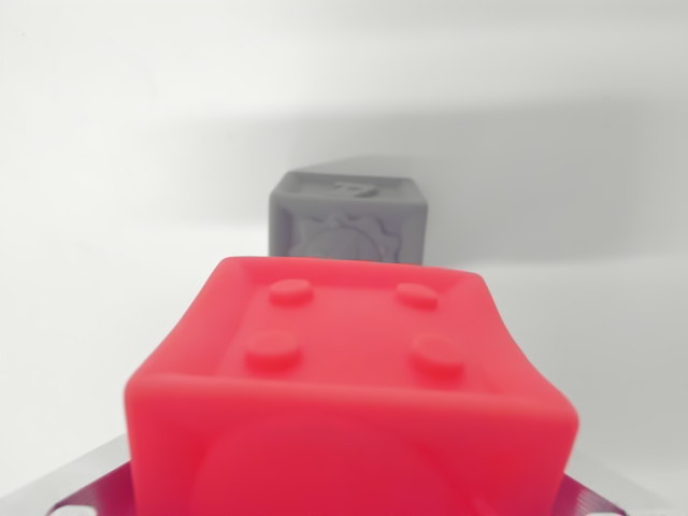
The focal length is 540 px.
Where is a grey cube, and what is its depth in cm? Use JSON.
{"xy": [326, 215], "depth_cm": 18.9}
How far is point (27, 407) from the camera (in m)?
0.269
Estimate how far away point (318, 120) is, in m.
0.229
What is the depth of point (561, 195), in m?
0.237
